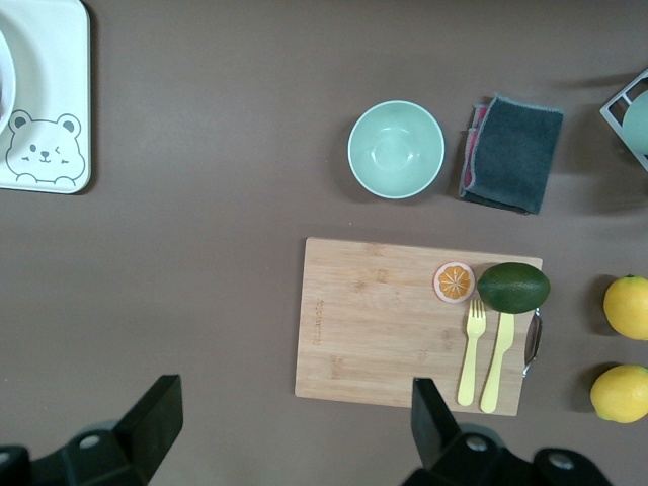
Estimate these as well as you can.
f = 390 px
> Estimate the distance that separates the surface at (356, 333) and the surface at (587, 322).
33.4 centimeters
> What's the depth to the surface at (391, 65)?
53.0 centimeters
> Range to the surface at (338, 347)?
57.1 centimeters
> Not the pixel distance, the real one: how far is the surface at (465, 413) from the surface at (338, 347)?
21.6 centimeters
> Estimate how far the surface at (391, 65) lies from the surface at (613, 230) in the physical scene.
38.5 centimeters
